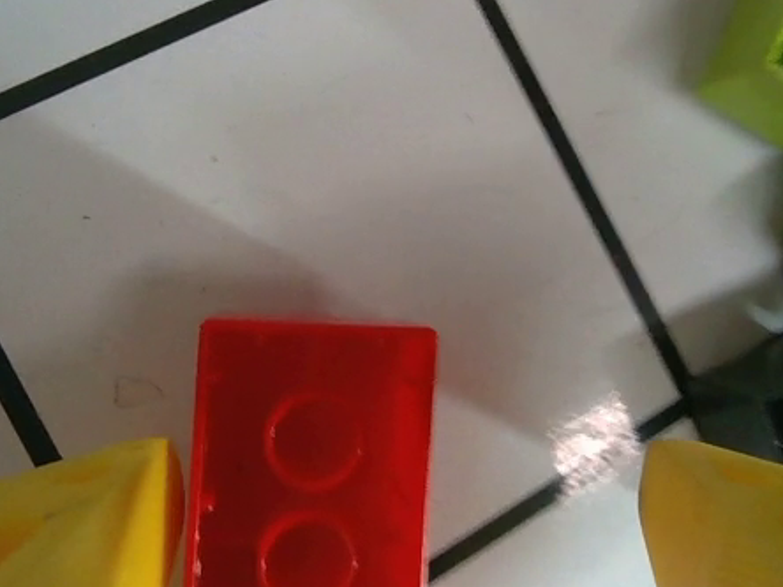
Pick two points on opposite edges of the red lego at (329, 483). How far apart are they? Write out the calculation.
True span ≈ 2.8 cm
Edge pixels: (191, 477), (425, 488)
Span in the image = √((425 − 191)² + (488 − 477)²) = 234 px
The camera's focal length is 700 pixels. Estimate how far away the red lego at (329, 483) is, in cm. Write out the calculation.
Depth = focal length × true span ÷ span in the image = 700 × 2.8 ÷ 234 = 8.4 cm
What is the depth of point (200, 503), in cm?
8.2
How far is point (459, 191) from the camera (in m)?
0.122
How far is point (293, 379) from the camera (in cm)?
8.4
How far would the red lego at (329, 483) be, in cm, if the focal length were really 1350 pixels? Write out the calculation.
Depth = focal length × true span ÷ span in the image = 1350 × 2.8 ÷ 234 = 16.2 cm
